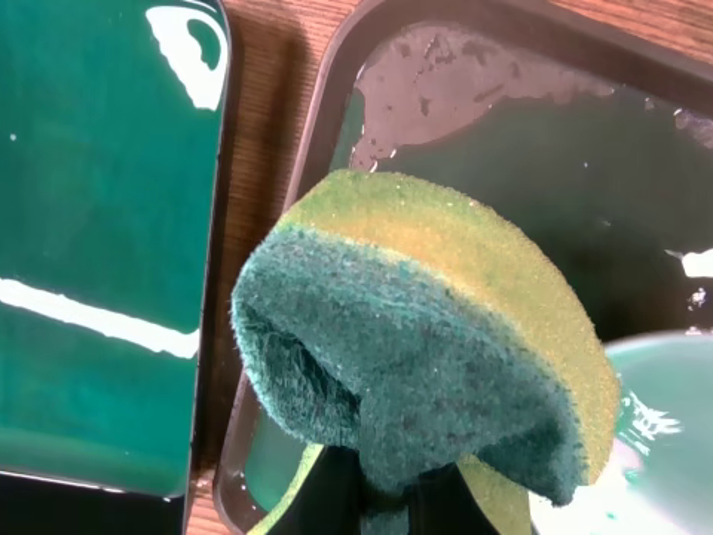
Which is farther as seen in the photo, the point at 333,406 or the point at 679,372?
the point at 679,372

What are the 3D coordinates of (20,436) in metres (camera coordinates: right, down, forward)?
(-0.179, 0.090, 0.267)

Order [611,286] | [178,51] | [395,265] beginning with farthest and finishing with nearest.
1. [611,286]
2. [178,51]
3. [395,265]

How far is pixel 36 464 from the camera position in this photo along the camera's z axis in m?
0.273

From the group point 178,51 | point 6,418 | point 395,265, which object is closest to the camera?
point 395,265

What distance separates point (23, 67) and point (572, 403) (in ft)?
0.770

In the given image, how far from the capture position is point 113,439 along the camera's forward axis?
0.264 m

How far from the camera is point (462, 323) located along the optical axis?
6.4 centimetres

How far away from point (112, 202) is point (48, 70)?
0.056 metres

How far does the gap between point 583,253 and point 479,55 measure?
0.098 m

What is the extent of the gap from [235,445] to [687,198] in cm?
24.8

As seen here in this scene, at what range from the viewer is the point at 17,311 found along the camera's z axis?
24.1cm

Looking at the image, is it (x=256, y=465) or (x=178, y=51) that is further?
(x=256, y=465)

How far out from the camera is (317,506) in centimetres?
6.1

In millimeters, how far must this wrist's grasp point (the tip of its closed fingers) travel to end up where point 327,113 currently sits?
136

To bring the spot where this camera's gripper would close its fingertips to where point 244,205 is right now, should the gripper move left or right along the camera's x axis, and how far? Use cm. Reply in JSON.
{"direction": "left", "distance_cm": 5.4}

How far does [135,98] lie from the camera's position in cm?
20.2

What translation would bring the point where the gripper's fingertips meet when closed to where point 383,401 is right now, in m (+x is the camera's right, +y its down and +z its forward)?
(-0.001, -0.014, -0.023)

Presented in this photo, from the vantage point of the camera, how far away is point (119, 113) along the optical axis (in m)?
0.205

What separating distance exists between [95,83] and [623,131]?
21.7 cm

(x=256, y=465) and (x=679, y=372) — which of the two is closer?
(x=679, y=372)

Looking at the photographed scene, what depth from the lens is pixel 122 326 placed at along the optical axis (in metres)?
0.240

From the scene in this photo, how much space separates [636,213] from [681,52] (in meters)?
0.065

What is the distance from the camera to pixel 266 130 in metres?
0.205

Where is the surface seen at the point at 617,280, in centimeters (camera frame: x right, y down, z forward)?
(12.1, 0.6, 21.5)

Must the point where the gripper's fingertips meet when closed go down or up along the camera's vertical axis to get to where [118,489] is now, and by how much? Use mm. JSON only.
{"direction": "down", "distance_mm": 90}

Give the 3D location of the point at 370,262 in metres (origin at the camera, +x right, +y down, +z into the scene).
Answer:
(0.002, -0.001, 0.065)
